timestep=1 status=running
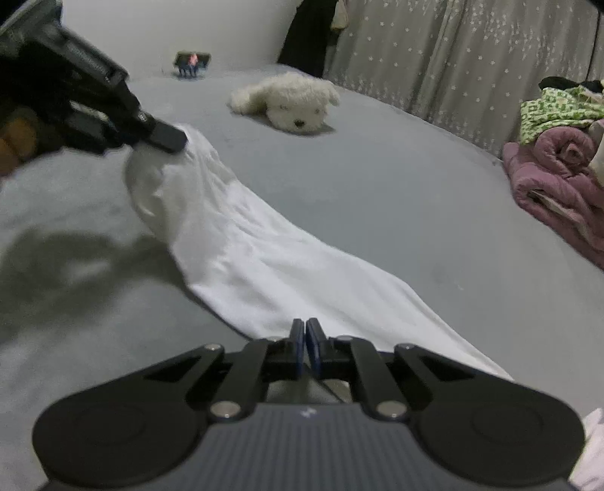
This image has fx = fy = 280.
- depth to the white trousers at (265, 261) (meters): 0.211
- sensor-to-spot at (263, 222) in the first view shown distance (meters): 0.249
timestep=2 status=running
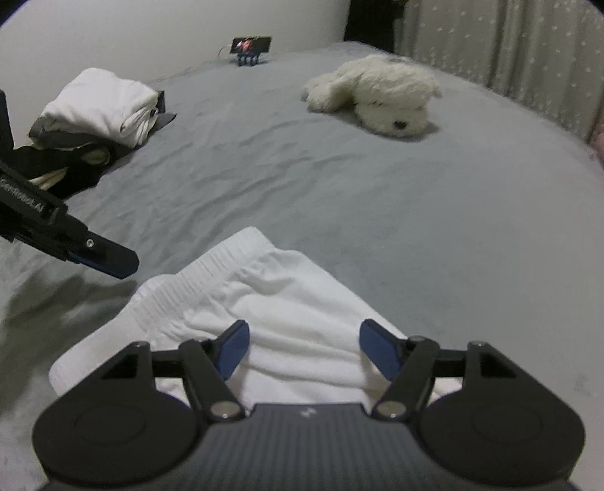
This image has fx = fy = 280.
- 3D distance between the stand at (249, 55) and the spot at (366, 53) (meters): 0.626
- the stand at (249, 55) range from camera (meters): 0.830
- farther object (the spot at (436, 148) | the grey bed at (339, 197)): spot at (436, 148)
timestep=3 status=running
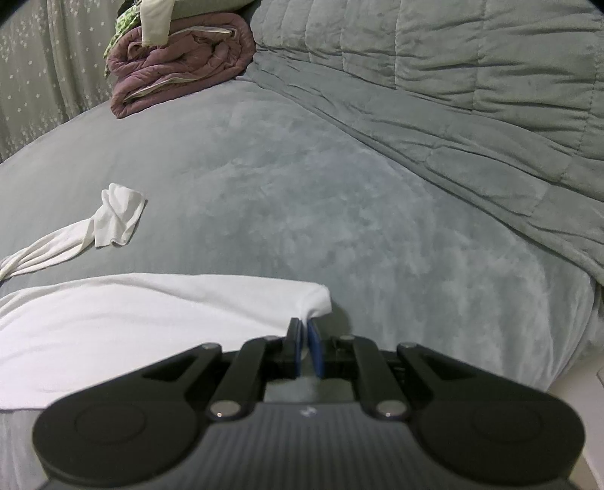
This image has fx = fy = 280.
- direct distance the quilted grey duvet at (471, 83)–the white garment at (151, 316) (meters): 0.402
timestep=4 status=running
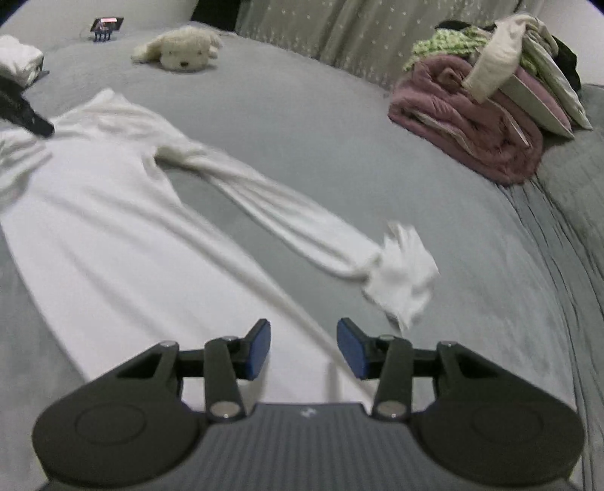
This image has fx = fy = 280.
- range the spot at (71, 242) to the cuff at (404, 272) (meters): 0.301
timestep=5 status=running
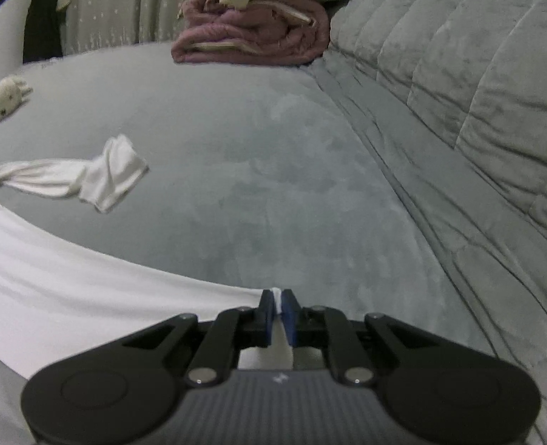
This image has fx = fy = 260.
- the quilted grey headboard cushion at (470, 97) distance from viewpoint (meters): 0.228
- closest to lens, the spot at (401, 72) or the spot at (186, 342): spot at (186, 342)
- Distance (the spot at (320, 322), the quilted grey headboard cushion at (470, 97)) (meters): 0.326
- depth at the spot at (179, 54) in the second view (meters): 0.992
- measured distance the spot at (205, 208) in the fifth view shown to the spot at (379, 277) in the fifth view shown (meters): 0.175
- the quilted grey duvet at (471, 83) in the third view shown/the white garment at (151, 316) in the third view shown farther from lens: quilted grey duvet
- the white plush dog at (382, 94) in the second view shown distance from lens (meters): 0.348
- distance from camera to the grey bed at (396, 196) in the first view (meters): 0.390
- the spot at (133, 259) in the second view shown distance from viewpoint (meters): 0.162
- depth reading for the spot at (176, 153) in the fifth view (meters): 0.318
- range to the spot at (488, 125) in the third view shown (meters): 0.228
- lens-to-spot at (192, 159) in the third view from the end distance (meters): 0.380
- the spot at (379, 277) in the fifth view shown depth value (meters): 0.211
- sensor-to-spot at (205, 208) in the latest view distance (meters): 0.251
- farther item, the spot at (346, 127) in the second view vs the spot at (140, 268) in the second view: spot at (346, 127) in the second view
